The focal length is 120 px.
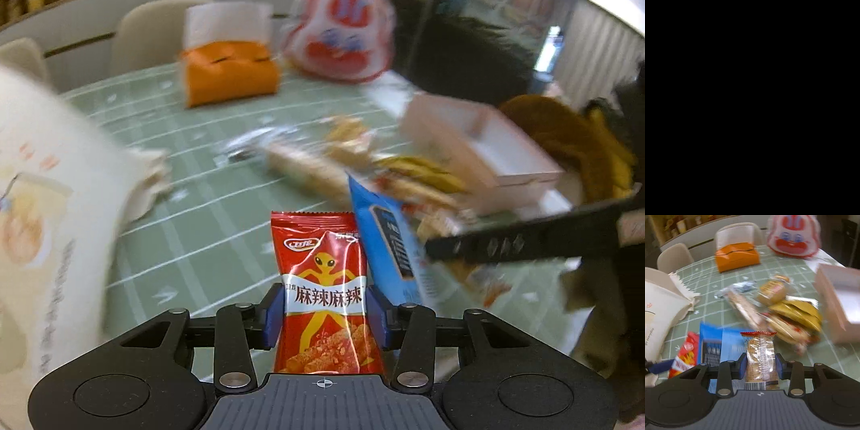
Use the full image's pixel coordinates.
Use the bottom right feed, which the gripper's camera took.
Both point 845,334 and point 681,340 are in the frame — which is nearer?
point 845,334

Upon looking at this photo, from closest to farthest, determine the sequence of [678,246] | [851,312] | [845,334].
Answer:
[845,334] → [851,312] → [678,246]

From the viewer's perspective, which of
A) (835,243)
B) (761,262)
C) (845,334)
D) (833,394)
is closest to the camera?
(833,394)

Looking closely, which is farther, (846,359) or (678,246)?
(678,246)

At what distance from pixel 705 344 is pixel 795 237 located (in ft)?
1.467

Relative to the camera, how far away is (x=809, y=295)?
28.4cm

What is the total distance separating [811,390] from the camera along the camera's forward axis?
0.489 feet

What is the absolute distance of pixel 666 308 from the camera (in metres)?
0.268

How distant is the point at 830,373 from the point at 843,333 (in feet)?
0.479

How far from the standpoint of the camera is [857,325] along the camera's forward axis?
14.6 cm

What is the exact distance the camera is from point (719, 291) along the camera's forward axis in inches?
13.51

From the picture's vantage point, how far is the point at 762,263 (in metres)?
0.412

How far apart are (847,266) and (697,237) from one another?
249.6cm

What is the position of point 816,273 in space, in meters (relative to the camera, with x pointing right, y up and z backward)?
(0.171, 0.134, -0.281)

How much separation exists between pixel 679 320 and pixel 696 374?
0.286 metres

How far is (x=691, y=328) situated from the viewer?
281 millimetres

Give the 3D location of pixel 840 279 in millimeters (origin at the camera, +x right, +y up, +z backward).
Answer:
(253, 129, -272)

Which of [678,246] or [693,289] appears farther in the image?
[678,246]

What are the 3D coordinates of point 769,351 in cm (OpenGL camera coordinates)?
(1.8, -3.2, -13.1)

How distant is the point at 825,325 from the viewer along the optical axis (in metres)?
0.226

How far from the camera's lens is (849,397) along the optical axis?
0.125 ft

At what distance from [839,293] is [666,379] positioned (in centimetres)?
48.8

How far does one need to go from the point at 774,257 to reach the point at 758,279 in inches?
6.43
